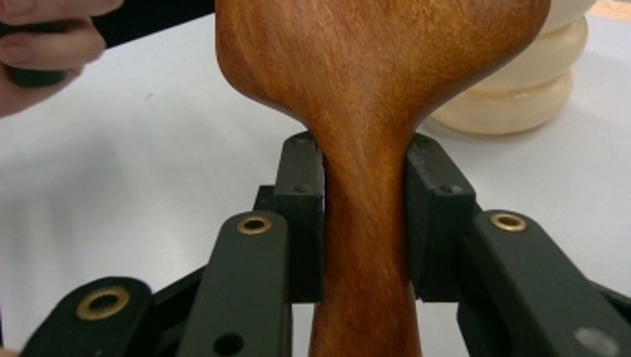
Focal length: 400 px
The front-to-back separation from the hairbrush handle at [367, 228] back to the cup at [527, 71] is 134 millimetres.
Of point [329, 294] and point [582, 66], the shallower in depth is point [329, 294].
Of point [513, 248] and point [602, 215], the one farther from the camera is point [602, 215].
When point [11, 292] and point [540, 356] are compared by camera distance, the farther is point [11, 292].
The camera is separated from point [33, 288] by 217 millimetres.
